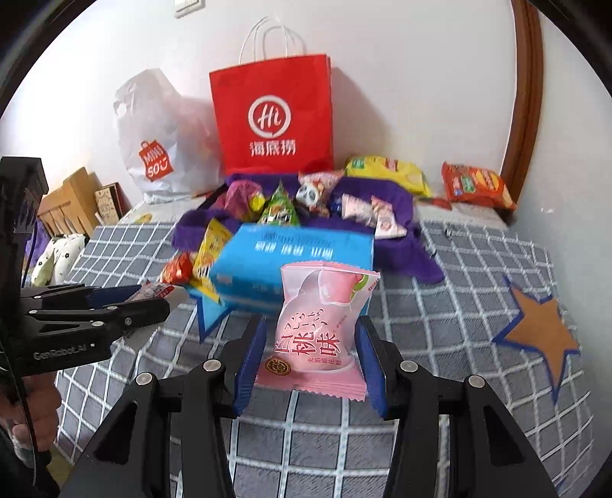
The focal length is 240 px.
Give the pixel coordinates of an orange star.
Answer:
[543,333]

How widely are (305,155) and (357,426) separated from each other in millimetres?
428

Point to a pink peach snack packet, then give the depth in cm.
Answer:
[318,333], 10.1 cm

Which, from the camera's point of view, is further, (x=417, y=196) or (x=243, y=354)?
(x=417, y=196)

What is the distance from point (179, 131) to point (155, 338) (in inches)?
15.57

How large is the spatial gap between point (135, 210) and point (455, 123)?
0.809 m

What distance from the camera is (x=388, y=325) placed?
8.88 inches

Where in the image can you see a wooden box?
(72, 203)

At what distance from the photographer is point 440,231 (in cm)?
33.2

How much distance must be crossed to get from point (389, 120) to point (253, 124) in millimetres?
294

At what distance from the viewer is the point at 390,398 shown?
0.064m

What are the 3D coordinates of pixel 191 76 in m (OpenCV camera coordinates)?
(-0.291, -0.451, 0.390)

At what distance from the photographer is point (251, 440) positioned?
0.463ft

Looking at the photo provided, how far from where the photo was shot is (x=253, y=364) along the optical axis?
86mm

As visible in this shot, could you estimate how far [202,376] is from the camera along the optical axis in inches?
2.66

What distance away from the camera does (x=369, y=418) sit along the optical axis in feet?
0.501

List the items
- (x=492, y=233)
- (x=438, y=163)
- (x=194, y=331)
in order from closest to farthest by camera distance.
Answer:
1. (x=194, y=331)
2. (x=492, y=233)
3. (x=438, y=163)

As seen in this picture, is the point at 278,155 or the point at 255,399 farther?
the point at 278,155

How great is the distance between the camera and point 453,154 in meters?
0.457

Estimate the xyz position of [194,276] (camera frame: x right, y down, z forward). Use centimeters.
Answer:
(-14.9, 2.0, 27.7)
